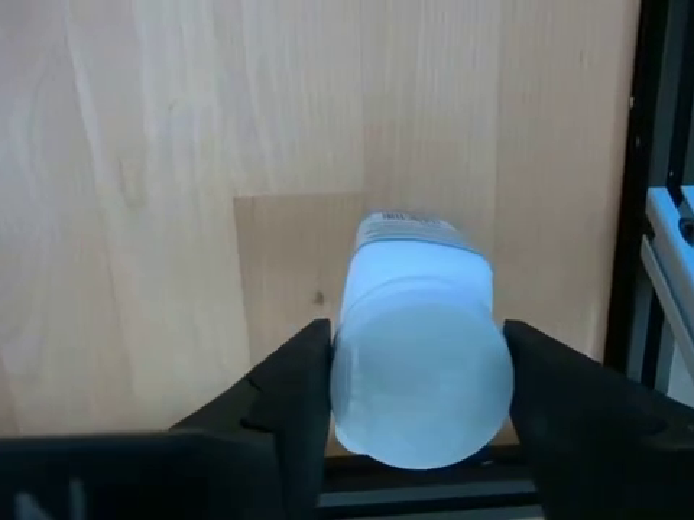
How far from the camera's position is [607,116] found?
16.4cm

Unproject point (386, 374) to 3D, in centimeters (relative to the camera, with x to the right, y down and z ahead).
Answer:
(0.8, 2.3, 9.2)

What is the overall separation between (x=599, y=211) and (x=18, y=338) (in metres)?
0.225

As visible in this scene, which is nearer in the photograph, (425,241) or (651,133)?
(425,241)

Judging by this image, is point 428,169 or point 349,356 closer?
point 349,356

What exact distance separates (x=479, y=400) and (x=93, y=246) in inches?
5.74

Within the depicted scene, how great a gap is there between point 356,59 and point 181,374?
134mm

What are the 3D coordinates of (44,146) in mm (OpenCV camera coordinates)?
(-102, -38, 163)

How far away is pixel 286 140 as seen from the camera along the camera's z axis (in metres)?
0.164

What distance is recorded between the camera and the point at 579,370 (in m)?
0.076

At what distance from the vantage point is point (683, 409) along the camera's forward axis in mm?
63

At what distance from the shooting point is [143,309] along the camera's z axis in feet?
0.586

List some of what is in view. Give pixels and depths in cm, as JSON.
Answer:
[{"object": "white-capped bottle", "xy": [421, 363], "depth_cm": 9.1}]

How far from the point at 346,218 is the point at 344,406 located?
9.0 cm

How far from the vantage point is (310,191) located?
168 millimetres

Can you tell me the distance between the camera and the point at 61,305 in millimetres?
177

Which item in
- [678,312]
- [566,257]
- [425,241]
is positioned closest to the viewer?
[425,241]

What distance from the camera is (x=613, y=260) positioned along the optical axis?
179 millimetres
